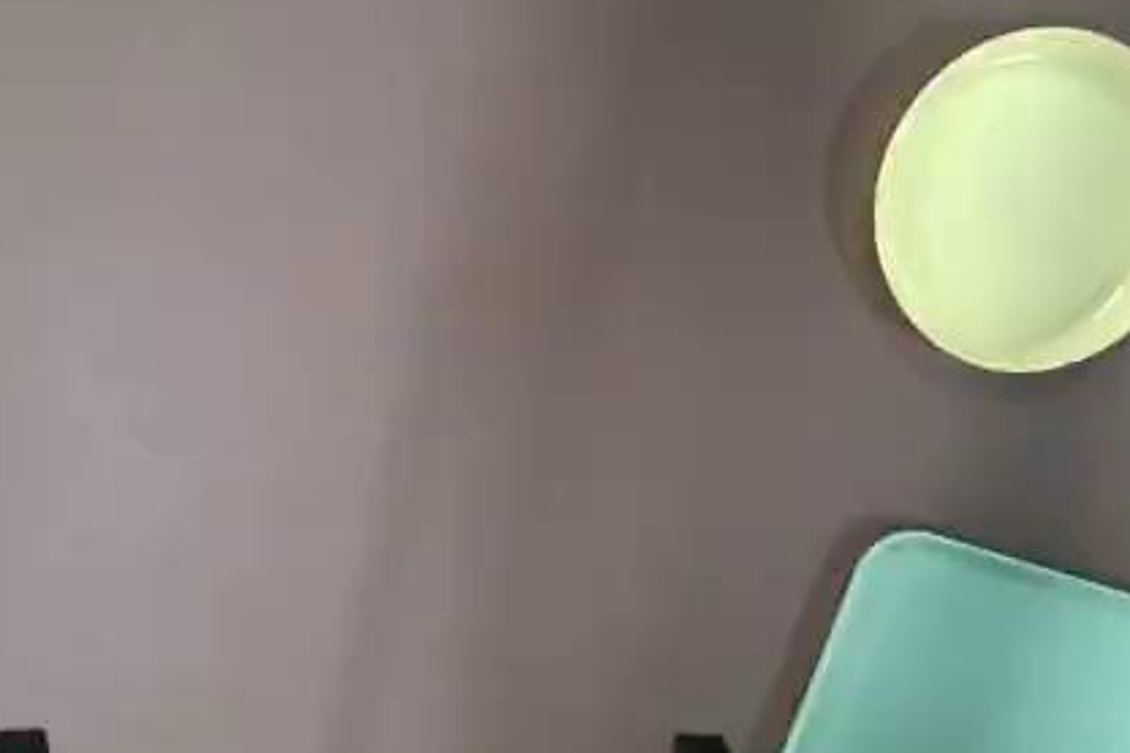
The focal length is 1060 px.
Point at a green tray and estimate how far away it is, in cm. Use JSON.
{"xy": [1025, 740], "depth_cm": 64.5}
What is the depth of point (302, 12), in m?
0.550
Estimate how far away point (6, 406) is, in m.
0.575
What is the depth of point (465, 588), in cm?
60.8
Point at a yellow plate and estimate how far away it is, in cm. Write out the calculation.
Location: (1036, 178)
Edge pixels: (1037, 28), (1037, 371)
Size in the image = 371 - 28 = 343 px
Physical size ~ 18.7 cm
Distance from the camera = focal length * physical size / size in the image = 1060 * 18.7 / 343 = 57.8 cm
